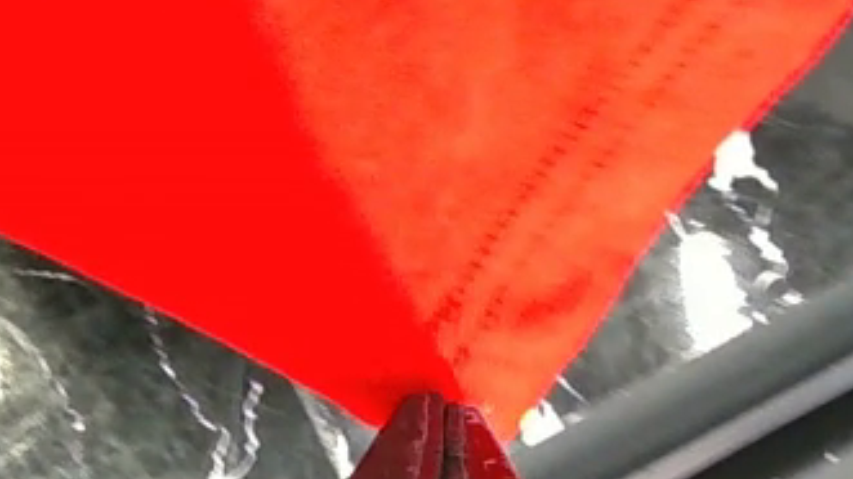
fingers to the red cloth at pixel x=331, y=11 forward along the approach axis = 27 mm
the red cloth lateral side vs the fingertips = left
